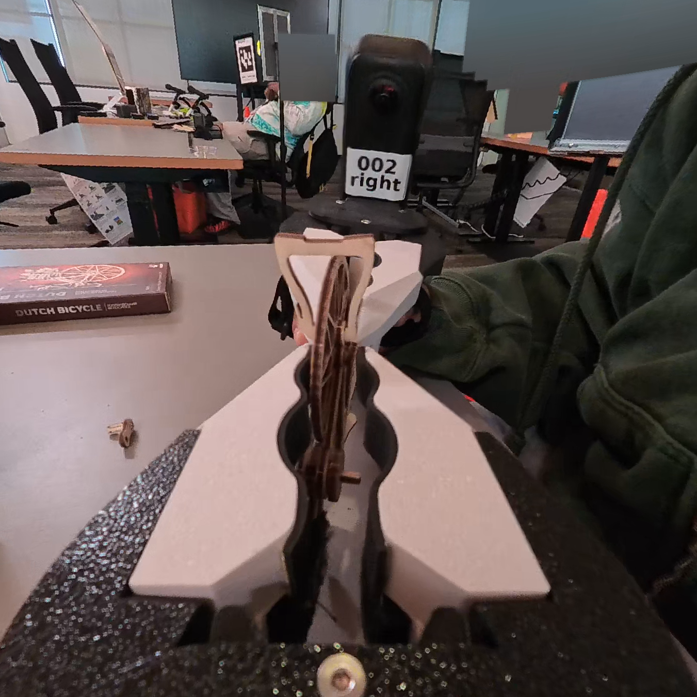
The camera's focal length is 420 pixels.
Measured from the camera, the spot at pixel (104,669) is 2 inches away.
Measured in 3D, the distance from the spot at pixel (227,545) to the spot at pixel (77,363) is 12 inches.
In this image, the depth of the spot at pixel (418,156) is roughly 107 inches.
